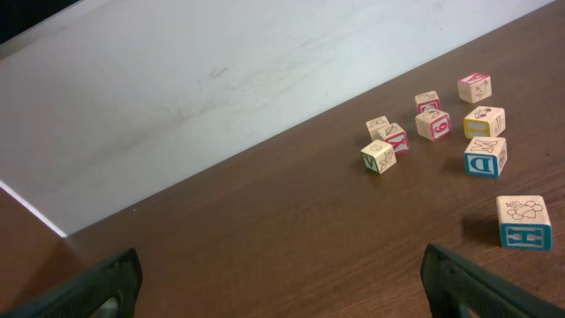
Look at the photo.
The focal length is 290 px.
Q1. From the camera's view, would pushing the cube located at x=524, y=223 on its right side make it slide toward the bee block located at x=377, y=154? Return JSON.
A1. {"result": "yes"}

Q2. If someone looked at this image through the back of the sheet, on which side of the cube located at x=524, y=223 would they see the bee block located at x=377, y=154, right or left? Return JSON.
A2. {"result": "right"}

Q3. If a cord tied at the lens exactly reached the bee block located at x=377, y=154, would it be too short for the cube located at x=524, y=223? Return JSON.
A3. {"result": "no"}

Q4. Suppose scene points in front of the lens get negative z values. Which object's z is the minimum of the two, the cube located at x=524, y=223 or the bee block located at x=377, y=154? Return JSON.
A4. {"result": "the bee block"}

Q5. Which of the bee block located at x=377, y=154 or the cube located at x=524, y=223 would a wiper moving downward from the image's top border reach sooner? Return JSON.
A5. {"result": "the bee block"}

